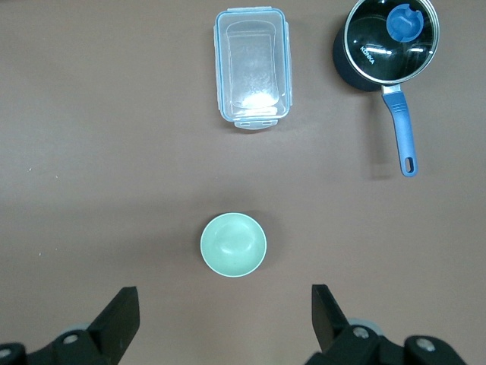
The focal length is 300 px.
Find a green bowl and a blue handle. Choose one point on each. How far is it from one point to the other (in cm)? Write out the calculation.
Green bowl: pixel (233, 239), depth ≈ 64.1 cm
Blue handle: pixel (396, 100), depth ≈ 54.1 cm
Gap across the image ≈ 41.1 cm
Depth gap = 64.1 - 54.1 = 10.0 cm
Total distance = √(gap across the image² + depth gap²) = √(41.1² + 10.0²) = 42.3 cm
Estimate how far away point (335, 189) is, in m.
0.633
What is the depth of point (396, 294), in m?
0.655
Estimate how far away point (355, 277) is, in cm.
65.2
